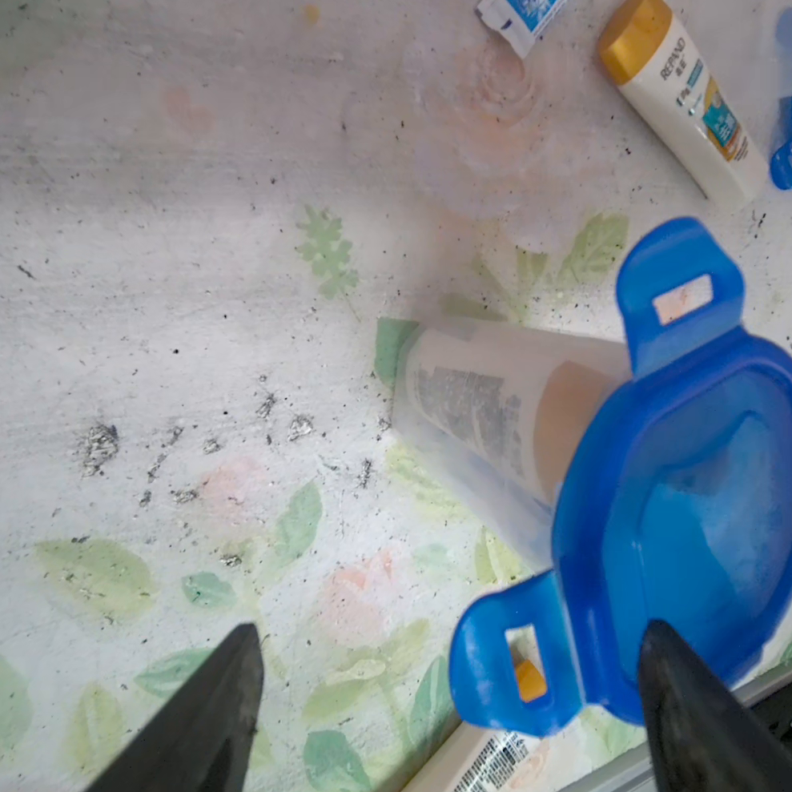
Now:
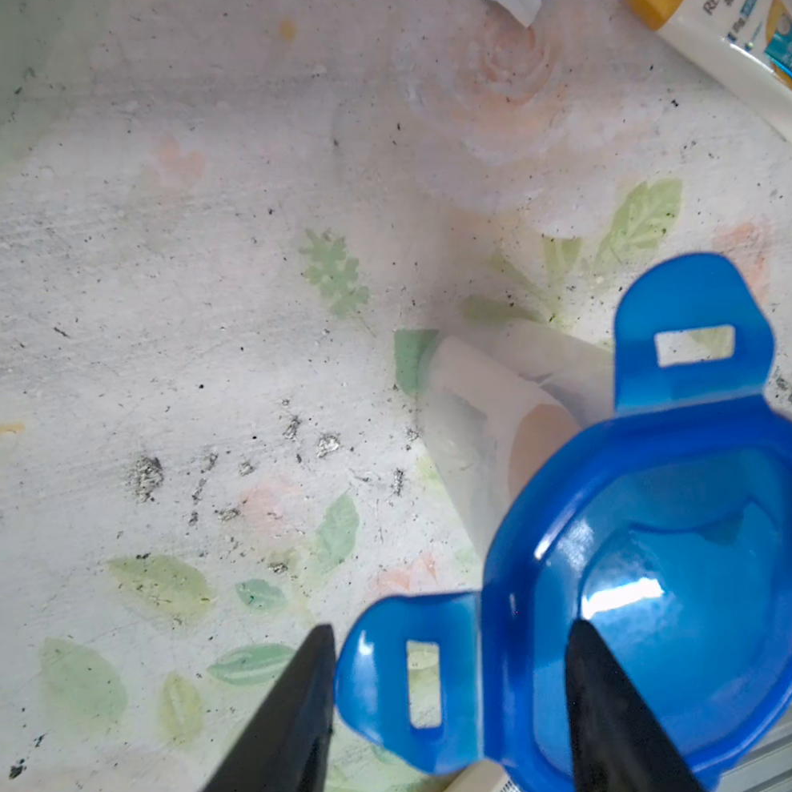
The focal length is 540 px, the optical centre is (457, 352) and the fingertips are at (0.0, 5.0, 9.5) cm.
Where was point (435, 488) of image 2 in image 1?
[399, 482]
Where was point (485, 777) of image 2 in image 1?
[442, 776]
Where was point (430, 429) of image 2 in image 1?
[402, 420]
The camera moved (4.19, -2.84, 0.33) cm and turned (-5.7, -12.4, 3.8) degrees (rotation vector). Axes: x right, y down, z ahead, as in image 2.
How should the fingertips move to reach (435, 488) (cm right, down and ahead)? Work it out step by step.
In image 1: (399, 482)
Lens distortion: small
Corrected for the turn = (399, 482) rotated by (5.7, 12.4, -3.8) degrees = (523, 426)
Shift in x = 523 − 435 = 88 px
Pixels from centre = 523 − 457 = 66 px
Depth = (focal length × move right − pixels from centre × move ahead) ÷ shift = (540 × 4.19 − 66 × 0.33) ÷ 88 = (2262.6 − 21.78) ÷ 88 = 2240.82 ÷ 88 = 25.5 cm
Right of the camera ≈ -1.0 cm
Down from the camera ≈ 6.0 cm
From the fingertips = (right, down, depth) − fingertips = (-1.0, 6.0, 25.5) − (0.0, 5.0, 9.5) = (-1.0, 1.0, 16.0) cm
If I closed now, would that point be between the fingertips? no
